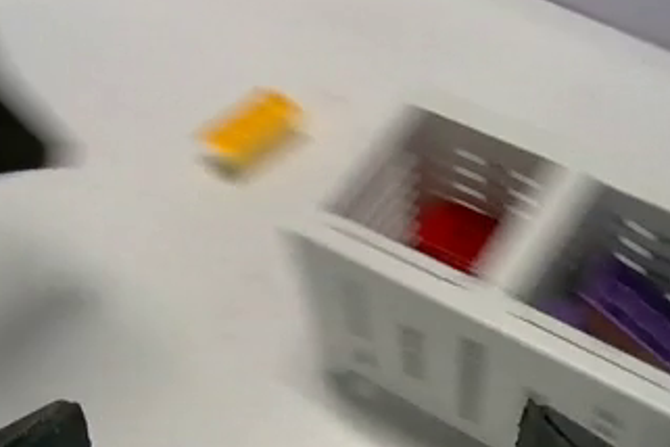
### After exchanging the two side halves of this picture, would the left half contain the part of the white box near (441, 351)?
yes

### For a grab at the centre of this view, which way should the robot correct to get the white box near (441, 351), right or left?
right

